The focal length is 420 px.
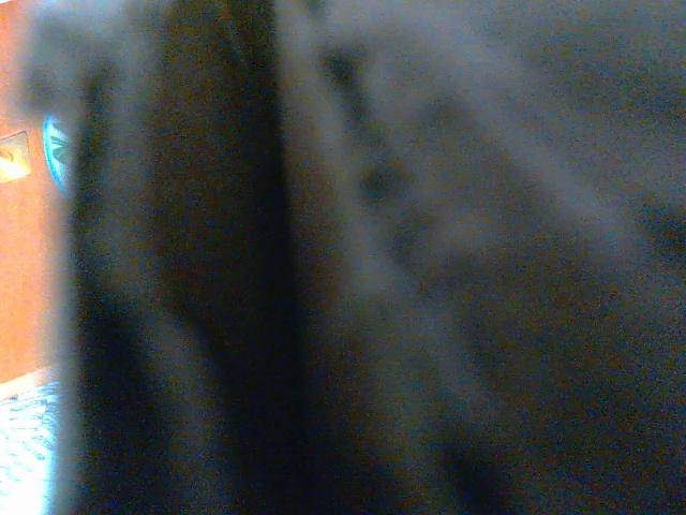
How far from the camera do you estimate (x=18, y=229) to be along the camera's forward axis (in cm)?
18.1

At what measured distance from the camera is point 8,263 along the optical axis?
0.578 feet

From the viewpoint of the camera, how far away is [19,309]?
0.555ft

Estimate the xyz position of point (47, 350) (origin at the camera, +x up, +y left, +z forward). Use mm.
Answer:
(-37, 120, 166)

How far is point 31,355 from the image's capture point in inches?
6.56

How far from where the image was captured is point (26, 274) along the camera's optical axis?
0.174m

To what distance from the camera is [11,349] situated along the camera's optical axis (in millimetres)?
166

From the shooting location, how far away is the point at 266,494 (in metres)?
0.060

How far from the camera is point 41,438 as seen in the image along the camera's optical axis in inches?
6.57

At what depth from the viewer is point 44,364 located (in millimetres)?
166
